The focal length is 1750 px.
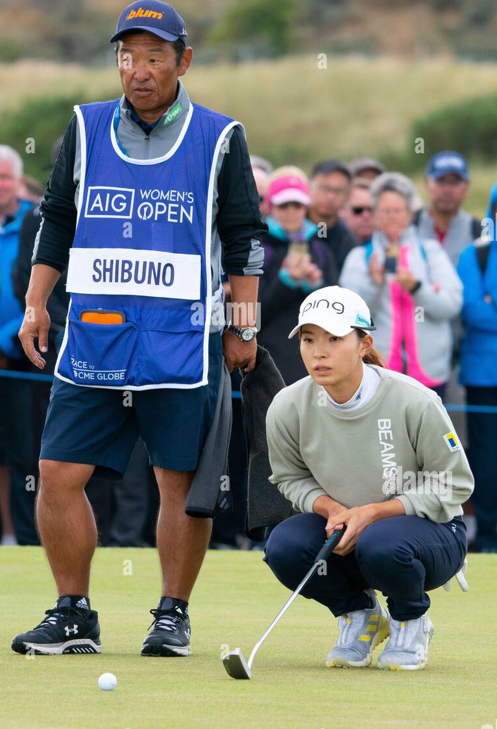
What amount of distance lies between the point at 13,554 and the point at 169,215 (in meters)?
4.46

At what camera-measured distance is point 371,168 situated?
14185 millimetres

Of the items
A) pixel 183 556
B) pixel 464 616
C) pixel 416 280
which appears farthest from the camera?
pixel 416 280

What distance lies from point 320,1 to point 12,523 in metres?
58.7

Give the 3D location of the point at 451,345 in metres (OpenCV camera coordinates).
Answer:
(1.37, -0.13, 11.81)

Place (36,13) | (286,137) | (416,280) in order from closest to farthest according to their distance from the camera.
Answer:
(416,280) < (286,137) < (36,13)

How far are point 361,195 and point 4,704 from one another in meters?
8.76

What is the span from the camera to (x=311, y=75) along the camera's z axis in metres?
53.6

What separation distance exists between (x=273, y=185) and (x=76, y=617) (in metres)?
5.89

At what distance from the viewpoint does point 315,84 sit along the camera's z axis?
53.5 metres

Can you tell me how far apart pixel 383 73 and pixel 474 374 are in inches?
1700

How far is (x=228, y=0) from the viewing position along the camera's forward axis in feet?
222

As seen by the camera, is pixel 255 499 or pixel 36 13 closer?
pixel 255 499

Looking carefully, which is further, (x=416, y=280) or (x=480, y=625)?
(x=416, y=280)

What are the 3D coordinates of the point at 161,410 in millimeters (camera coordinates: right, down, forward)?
(-326, 172, 6553)

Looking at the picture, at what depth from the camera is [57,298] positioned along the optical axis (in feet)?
34.6

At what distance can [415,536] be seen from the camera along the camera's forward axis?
20.3 ft

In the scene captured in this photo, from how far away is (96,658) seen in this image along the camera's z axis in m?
6.40

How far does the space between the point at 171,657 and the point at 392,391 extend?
1.27m

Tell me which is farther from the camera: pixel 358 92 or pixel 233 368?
pixel 358 92

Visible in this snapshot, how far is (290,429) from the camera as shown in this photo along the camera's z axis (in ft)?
21.0

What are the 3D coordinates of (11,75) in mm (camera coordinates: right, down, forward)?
(-7301, -8890, 53816)

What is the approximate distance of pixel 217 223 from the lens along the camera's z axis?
21.8ft
